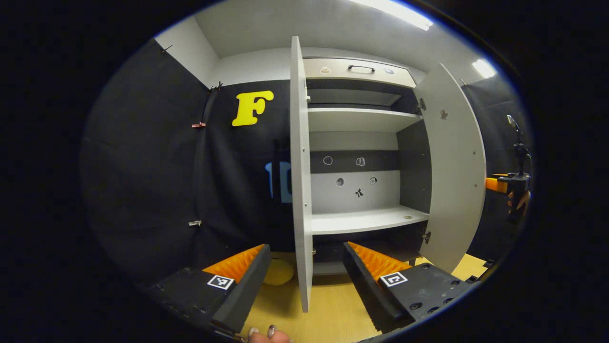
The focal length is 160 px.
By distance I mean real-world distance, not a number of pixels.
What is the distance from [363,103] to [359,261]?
2.775ft

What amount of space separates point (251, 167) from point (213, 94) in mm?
752

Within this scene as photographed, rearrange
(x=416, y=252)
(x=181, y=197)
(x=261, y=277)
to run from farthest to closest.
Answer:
(x=181, y=197) > (x=416, y=252) > (x=261, y=277)

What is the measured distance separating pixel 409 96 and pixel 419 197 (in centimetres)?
51.5

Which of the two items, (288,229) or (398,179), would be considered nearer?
(398,179)

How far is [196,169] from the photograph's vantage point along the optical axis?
782mm

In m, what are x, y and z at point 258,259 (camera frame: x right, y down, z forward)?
(-0.039, 0.083, 0.108)

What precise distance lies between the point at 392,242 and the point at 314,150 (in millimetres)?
647

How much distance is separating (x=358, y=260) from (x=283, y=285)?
0.61 m

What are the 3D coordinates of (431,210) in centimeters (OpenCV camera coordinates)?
(46.9, 15.3, 39.7)

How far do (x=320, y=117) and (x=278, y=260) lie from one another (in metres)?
0.74

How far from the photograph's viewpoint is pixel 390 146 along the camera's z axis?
2.294 ft

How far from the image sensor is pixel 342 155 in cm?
71.4

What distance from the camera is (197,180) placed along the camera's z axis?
0.78 meters

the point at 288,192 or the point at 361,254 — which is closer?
the point at 361,254

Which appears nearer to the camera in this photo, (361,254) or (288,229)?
(361,254)

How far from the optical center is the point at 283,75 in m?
0.99

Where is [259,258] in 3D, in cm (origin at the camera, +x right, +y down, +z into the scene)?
(-3.9, 8.3, 11.0)

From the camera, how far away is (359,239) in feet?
2.18

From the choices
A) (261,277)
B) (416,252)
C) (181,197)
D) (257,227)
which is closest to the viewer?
(261,277)

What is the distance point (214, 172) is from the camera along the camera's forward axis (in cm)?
86.1

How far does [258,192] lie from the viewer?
3.022 ft

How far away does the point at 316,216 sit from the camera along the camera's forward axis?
645 mm
